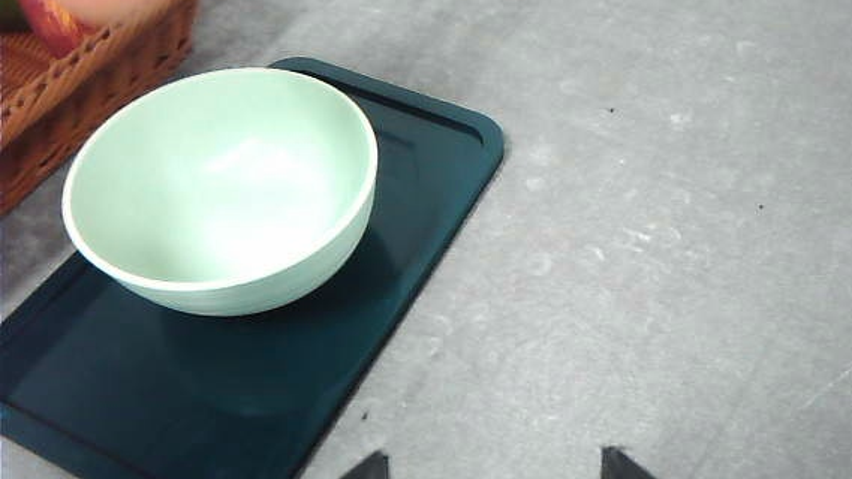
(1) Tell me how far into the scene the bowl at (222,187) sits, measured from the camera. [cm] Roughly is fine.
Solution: 35
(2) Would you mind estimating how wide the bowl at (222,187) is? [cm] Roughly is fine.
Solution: 13
